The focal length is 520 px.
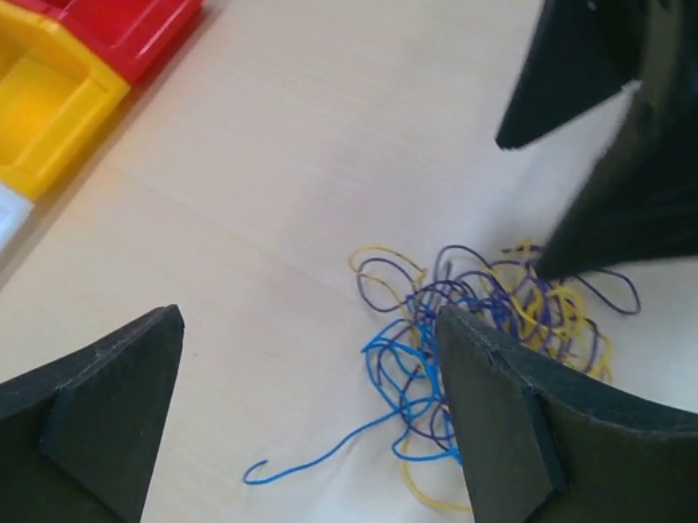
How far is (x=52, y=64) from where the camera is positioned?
0.456 m

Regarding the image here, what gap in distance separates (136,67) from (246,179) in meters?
0.136

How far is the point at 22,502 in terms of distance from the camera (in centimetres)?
7.0

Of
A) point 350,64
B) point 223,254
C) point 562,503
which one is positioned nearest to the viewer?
point 562,503

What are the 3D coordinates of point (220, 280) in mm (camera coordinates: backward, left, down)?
(-364, 90, 14)

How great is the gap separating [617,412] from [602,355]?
0.253 meters

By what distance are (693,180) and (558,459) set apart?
127 millimetres

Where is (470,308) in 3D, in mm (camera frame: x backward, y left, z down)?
(-325, -74, 29)

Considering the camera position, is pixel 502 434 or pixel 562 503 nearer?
pixel 562 503

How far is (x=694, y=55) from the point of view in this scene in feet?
0.426

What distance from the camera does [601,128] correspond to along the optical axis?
350mm

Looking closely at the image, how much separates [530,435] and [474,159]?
11.80 inches

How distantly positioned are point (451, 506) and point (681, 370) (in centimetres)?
14.6

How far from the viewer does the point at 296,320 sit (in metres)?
0.343

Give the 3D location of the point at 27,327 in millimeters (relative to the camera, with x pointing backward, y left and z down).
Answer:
(-381, 243, 50)

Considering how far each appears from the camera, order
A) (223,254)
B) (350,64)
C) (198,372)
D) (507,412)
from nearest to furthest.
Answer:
(507,412), (198,372), (223,254), (350,64)

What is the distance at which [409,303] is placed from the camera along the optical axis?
1.095 feet

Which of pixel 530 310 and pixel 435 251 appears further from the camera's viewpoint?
pixel 435 251

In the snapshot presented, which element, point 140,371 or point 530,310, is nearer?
point 140,371

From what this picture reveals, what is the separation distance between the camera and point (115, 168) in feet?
1.374

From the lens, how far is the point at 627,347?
300mm

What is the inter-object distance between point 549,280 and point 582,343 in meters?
0.125

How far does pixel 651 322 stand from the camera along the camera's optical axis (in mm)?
303
